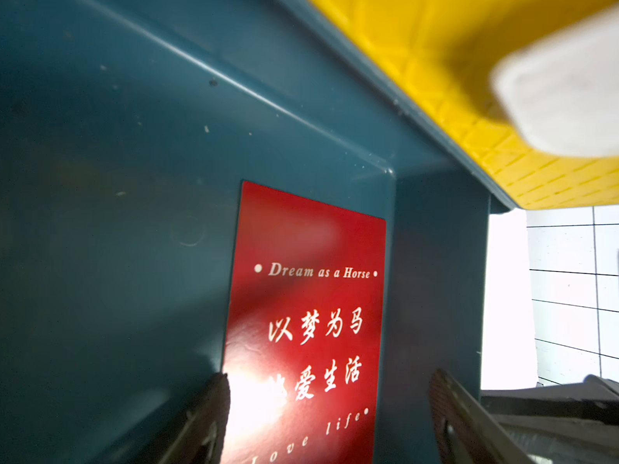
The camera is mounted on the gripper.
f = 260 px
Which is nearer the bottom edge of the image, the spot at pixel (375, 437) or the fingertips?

The spot at pixel (375, 437) is nearer the bottom of the image than the fingertips.

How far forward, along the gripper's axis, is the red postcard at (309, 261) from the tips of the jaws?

Still 0.045 m.

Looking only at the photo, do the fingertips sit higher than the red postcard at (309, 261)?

No.

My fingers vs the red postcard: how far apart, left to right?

0.006 m left, more or less.

